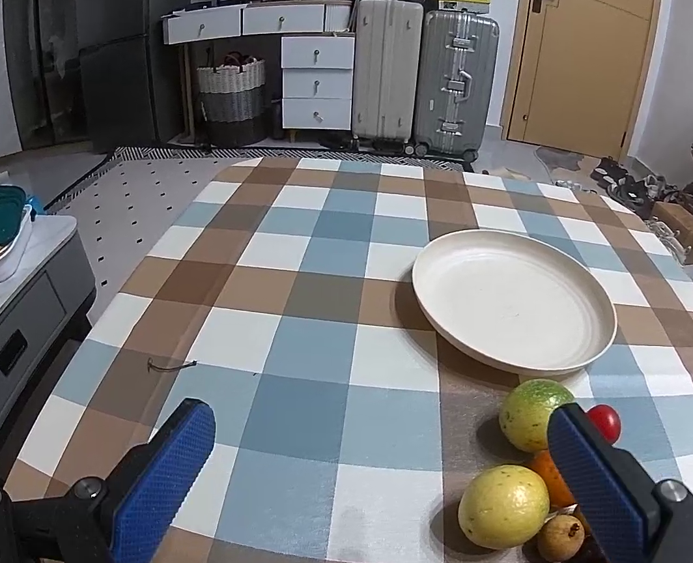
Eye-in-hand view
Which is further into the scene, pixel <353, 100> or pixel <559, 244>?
pixel <353, 100>
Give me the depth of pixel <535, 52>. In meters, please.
2.42
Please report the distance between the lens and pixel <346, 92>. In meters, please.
2.11
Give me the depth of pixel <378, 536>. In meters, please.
0.24
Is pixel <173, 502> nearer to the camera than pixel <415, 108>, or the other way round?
pixel <173, 502>
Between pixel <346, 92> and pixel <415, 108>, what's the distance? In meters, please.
0.40
